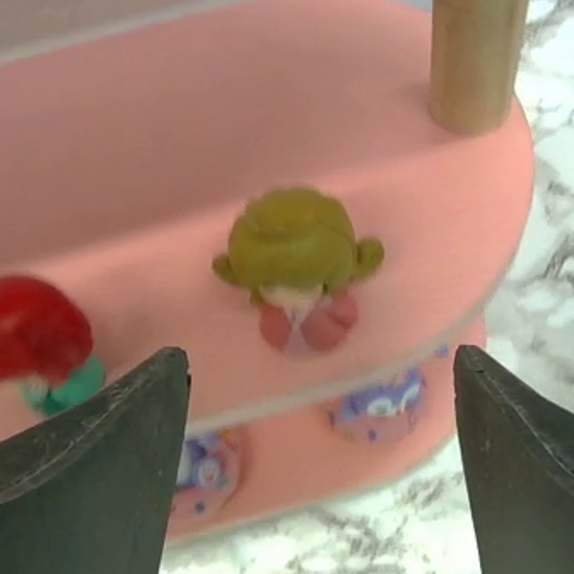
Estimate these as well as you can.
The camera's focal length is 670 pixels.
the red-haired figurine L/R of the jaws = left
end effector to the toy at (298, 253) axial = 3.9 centimetres
the red-haired figurine along-axis offset from the jaw tips = 2.1 centimetres
